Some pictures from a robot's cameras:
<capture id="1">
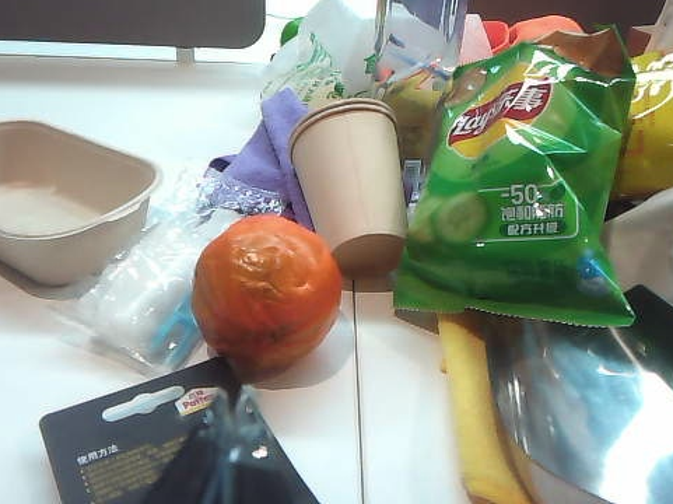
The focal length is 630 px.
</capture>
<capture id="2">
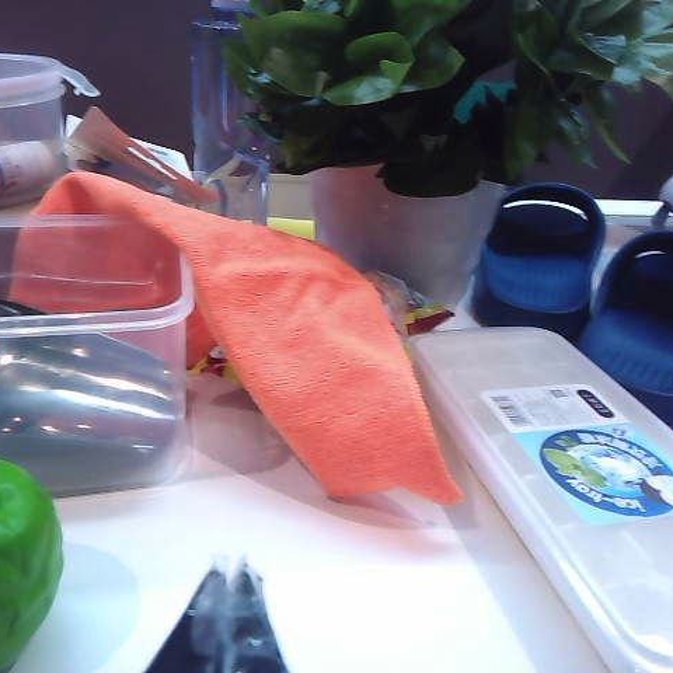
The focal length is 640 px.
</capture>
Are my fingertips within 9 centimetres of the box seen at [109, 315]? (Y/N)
N
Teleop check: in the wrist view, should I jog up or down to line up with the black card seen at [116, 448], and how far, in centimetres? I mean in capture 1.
Target offset 15.6 centimetres down.
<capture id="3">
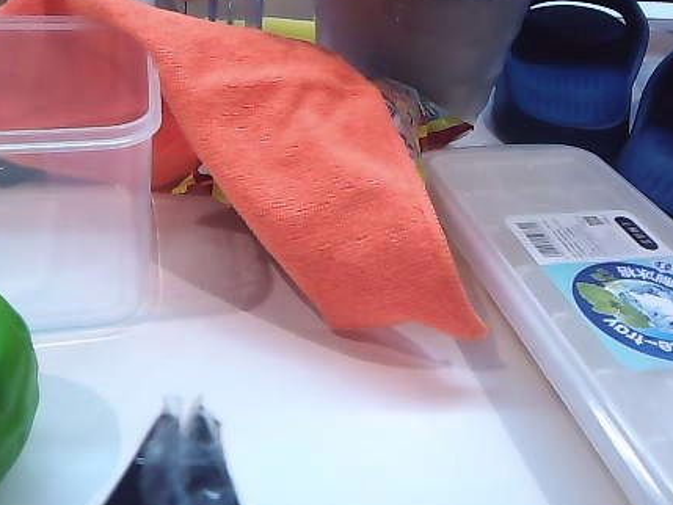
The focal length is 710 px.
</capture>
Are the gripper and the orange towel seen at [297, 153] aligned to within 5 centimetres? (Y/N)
N
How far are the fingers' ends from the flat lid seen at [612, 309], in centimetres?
27.0 centimetres away.
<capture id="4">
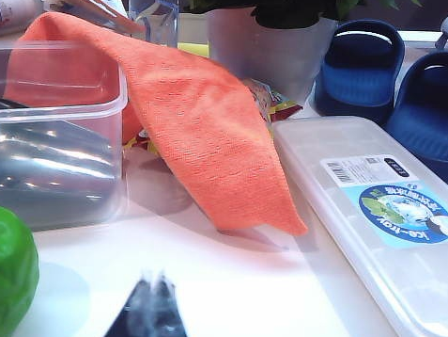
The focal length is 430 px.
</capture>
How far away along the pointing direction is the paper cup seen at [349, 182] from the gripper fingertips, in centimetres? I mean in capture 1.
That'd be 27.1 centimetres.
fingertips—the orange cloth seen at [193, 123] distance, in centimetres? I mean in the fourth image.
About 23.7 centimetres.
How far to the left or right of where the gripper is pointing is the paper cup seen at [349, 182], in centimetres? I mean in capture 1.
Just about 3.8 centimetres right.
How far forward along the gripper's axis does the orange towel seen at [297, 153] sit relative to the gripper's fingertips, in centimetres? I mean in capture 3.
21.8 centimetres ahead.
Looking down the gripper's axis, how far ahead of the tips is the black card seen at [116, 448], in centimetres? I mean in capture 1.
About 11.5 centimetres, forward only.
